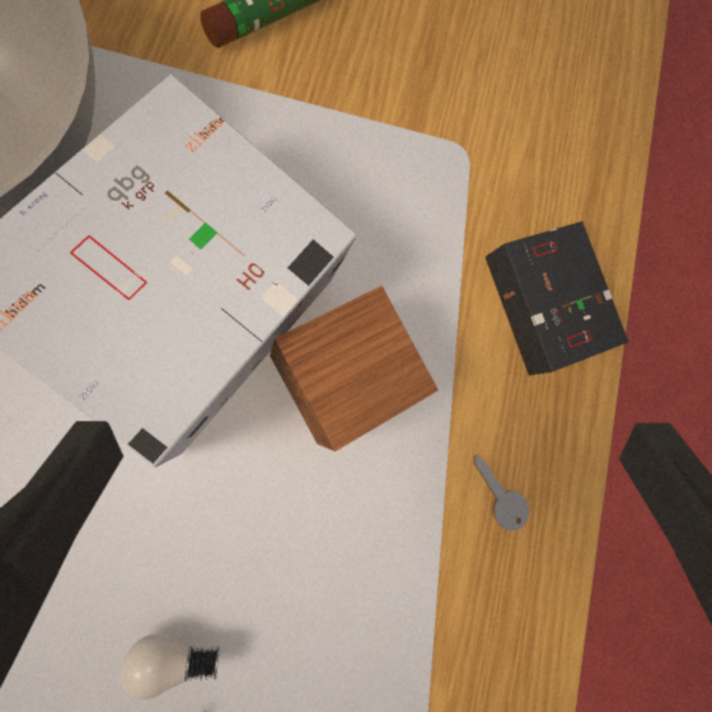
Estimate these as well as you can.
**Question:** which one is more distant the key at [504, 500] or the cube at [351, 369]
Use a full sentence.
**Answer:** Comparing the key at [504, 500] with the cube at [351, 369], the object at greater depth is the key.

**Question:** Depth to point [487, 41], please. Use a full sentence.
**Answer:** The camera sees point [487, 41] at a depth of 31.7 cm.

**Question:** What's the spatial distance between the bulb at [164, 665] and the box at [160, 270]? Use a full sentence.
**Answer:** Taking depth into account, the bulb at [164, 665] and the box at [160, 270] are 17.4 cm apart.

**Question:** Does the gap between the lens and the bulb at [164, 665] exceed 40 cm? Return a boolean.
**Answer:** False

